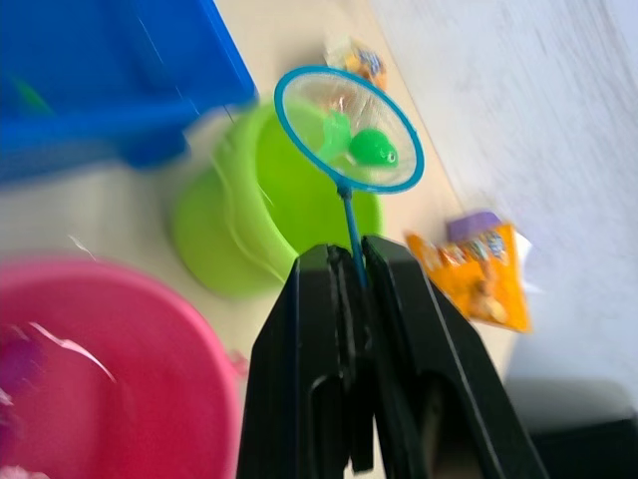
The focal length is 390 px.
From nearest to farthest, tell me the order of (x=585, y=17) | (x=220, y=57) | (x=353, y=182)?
(x=353, y=182)
(x=220, y=57)
(x=585, y=17)

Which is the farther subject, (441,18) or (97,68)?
(441,18)

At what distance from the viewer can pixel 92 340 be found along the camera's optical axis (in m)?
0.188

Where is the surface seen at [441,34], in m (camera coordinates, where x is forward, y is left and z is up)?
(0.573, -0.181, 0.298)

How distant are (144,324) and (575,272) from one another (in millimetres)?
676

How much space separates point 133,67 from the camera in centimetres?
26.0

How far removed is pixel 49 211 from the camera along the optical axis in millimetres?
209

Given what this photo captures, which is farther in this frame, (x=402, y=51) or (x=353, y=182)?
(x=402, y=51)

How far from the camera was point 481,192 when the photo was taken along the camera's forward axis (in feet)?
2.101

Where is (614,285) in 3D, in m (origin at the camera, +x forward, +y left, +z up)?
(0.614, -0.473, -0.081)

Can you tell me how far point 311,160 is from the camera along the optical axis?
0.165m

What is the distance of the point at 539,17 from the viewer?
505mm

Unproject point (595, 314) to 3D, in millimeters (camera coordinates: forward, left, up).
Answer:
(653, -470, -135)

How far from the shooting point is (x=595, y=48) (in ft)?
1.607

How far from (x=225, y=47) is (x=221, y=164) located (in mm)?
76

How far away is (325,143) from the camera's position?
180 millimetres

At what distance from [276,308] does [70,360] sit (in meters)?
0.171

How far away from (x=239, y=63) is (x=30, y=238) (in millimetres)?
149

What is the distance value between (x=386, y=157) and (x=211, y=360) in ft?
0.415

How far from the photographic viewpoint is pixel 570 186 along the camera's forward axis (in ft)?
1.881

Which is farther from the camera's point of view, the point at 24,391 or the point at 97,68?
the point at 97,68

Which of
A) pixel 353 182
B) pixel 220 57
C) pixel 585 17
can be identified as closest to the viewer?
pixel 353 182

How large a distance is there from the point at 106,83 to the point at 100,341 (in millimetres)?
162
